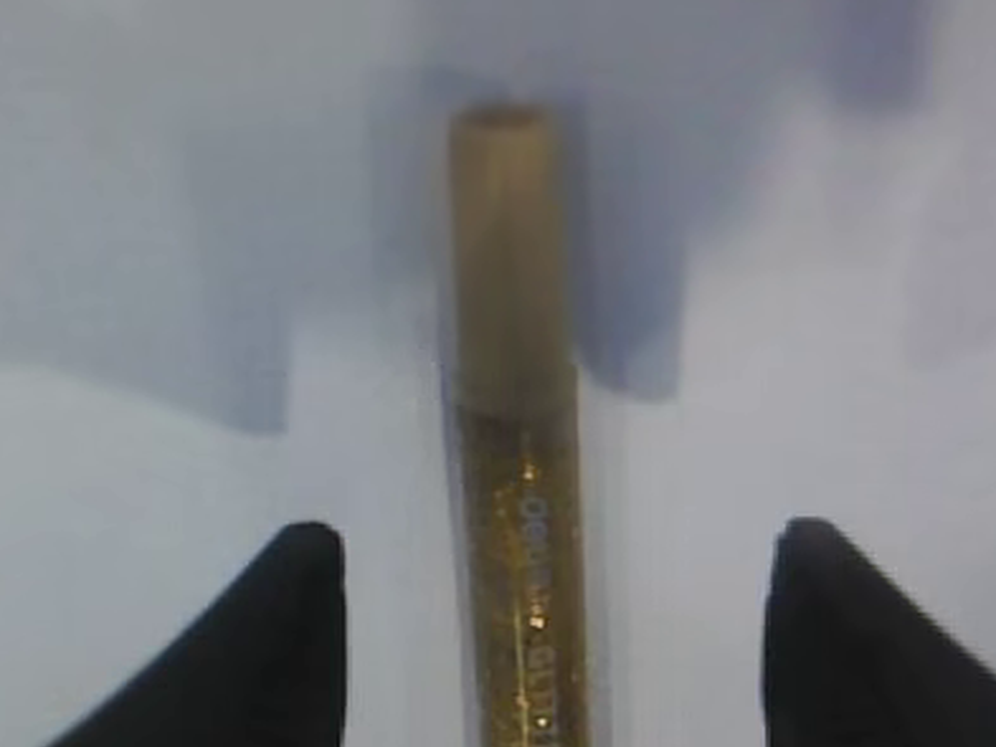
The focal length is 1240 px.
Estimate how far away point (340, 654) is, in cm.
11.4
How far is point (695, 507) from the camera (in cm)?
15.6
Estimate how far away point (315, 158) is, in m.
0.135
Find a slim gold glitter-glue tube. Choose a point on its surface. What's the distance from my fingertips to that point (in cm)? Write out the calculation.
Where the fingertips would meet: at (555, 611), depth ≈ 12.0 cm
Slim gold glitter-glue tube: at (513, 370), depth ≈ 14.0 cm
Ahead = object depth - fingertip depth = 14.0 - 12.0 = 2.0 cm
Right of the fingertips ≈ -0.4 cm
Down from the fingertips ≈ -2.2 cm
Total distance = √(ahead² + right² + down²) = √(2.0² + (-0.4)² + (-2.2)²) = 3.0 cm
